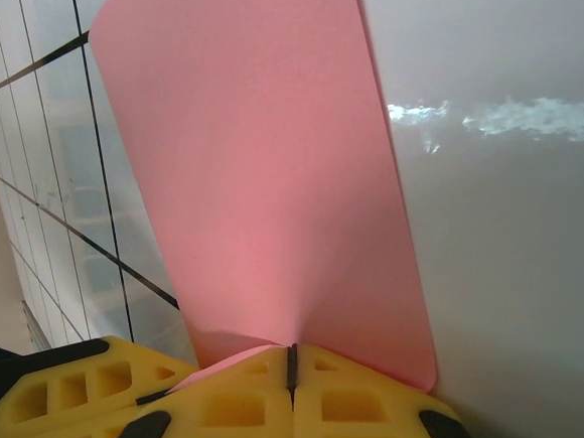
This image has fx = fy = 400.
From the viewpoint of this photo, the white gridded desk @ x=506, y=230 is 55 mm away.
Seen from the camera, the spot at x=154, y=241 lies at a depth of 150 mm.
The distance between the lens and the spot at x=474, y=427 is 66 mm.
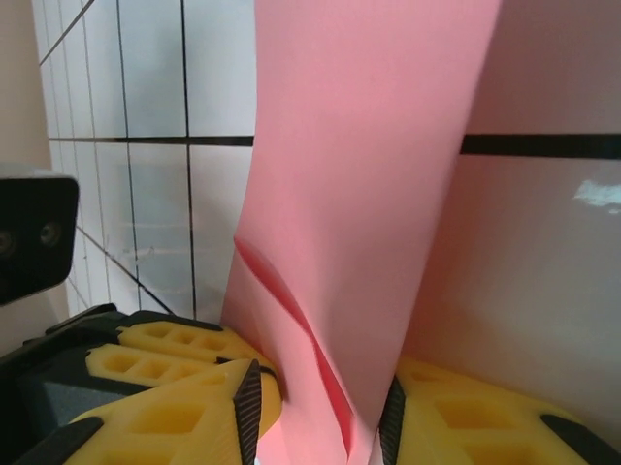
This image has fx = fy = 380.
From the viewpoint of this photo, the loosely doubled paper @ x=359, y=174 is 91 mm away.
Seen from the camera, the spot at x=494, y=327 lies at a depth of 77 mm.
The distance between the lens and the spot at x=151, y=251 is 242 mm.
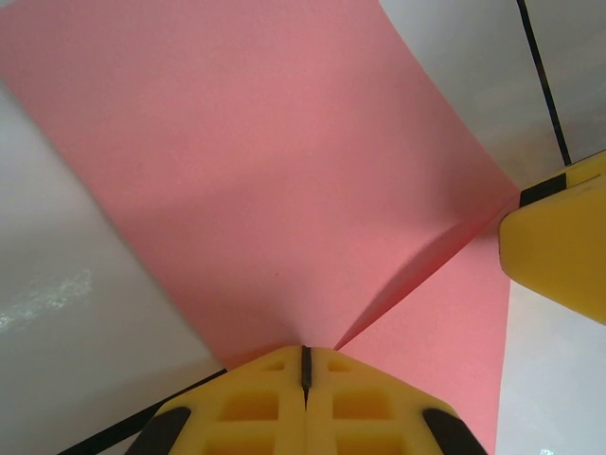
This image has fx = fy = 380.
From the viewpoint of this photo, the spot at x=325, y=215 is 100 mm away.
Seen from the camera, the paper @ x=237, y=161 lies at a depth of 92 mm.
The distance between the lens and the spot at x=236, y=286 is 91 mm.
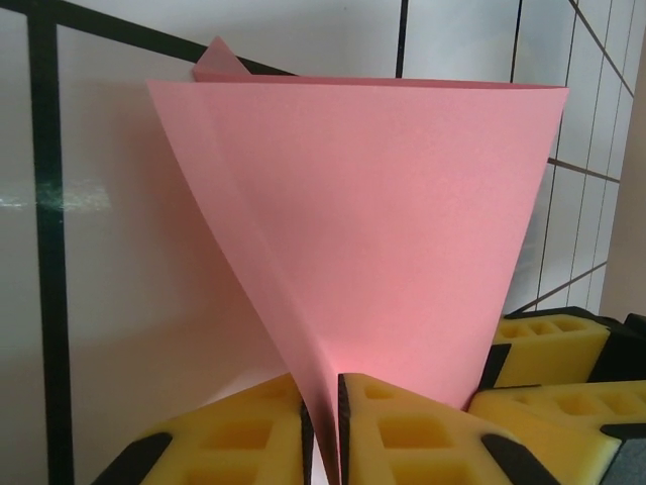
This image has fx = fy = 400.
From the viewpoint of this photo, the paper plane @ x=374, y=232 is 102 mm away.
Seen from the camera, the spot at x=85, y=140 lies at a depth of 69 mm.
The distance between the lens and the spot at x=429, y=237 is 113 mm.
